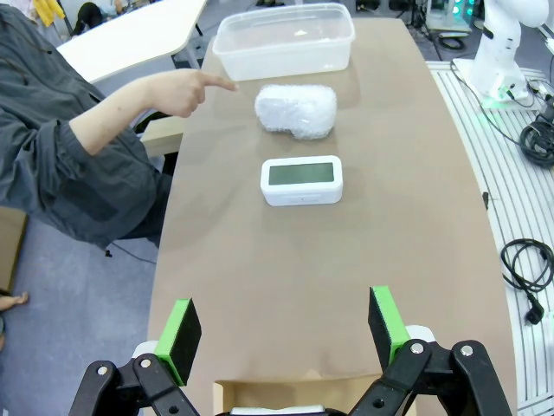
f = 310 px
### Distance, the point at (189, 255) to the point at (142, 56)? I need it in cm.
82.8 cm.

### I'd like to know which is nearer the camera: the point at (142, 56) or the point at (269, 237).
The point at (269, 237).

### Along the viewing direction, how far away is the point at (525, 263)? I need it in cm.
54.4 cm.

### Which is farther out, the point at (471, 237) or the point at (48, 260)?
The point at (48, 260).

### What's the distance to the point at (189, 255) from the camera position? I need it in cm.
53.4 cm.

### Need depth of the point at (351, 352) from the camera. I need it in cm.
42.0 cm.

### how far apart the point at (269, 237) and the point at (525, 263)
I need it in cm.
56.7 cm.

